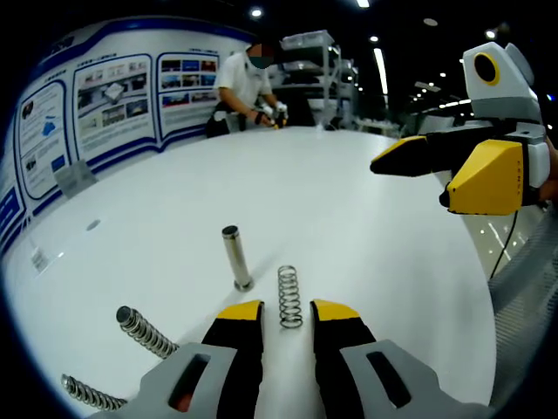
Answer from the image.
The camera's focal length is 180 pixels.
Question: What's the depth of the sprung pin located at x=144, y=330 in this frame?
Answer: 6.2 centimeters.

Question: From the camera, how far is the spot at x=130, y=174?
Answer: 51.7 centimeters.

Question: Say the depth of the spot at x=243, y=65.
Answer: 102.3 centimeters.

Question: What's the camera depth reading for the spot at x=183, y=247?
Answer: 18.7 centimeters.

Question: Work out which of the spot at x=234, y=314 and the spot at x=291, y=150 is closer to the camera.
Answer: The spot at x=234, y=314.

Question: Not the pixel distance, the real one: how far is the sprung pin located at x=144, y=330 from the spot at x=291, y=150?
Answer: 61.5 centimeters.

